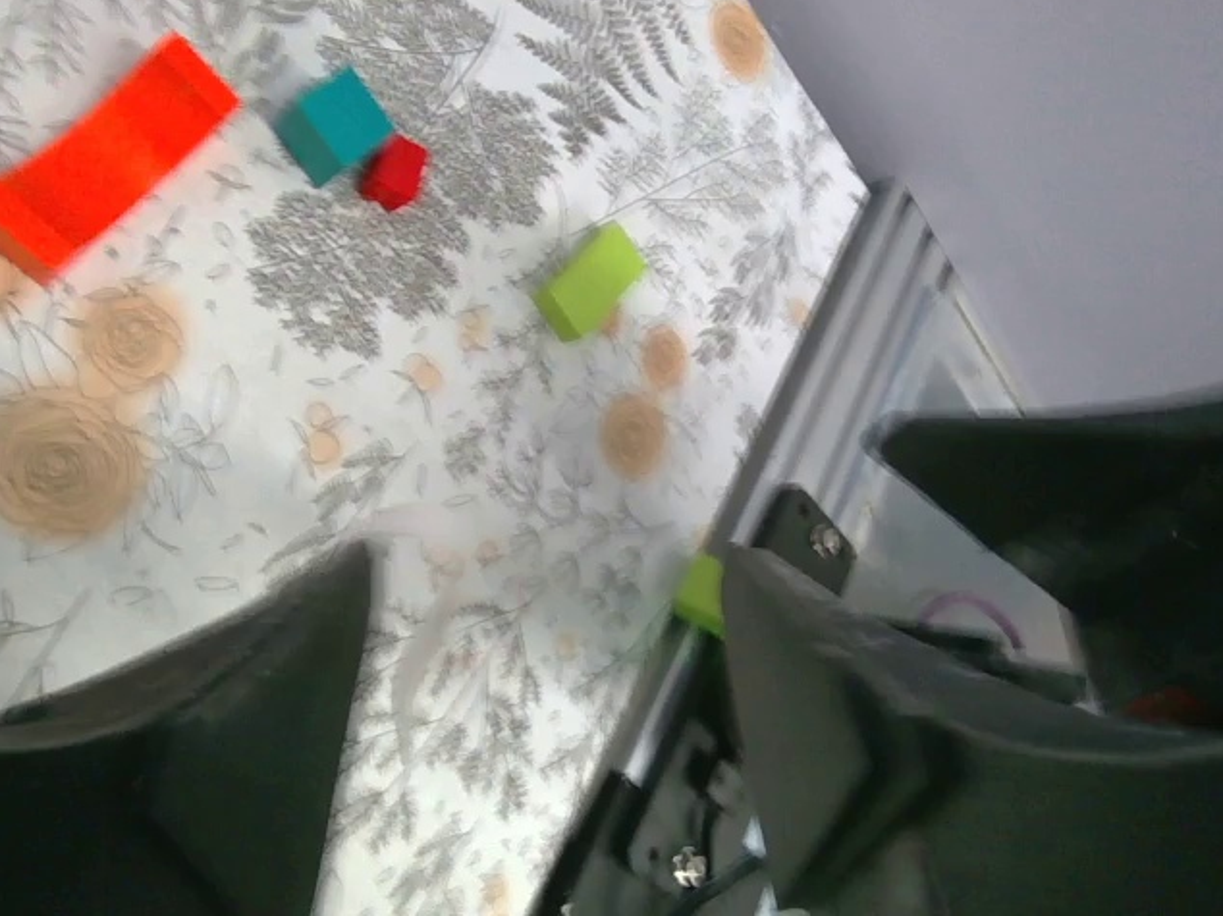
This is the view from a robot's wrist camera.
1. Looking at the picture, what's the actual width of the blue block seen at (332, 126) in centimetres?
3.2cm.
2. Which is at a greater distance from the camera, the red arch block seen at (43, 207) or the blue block seen at (332, 126)?
The blue block.
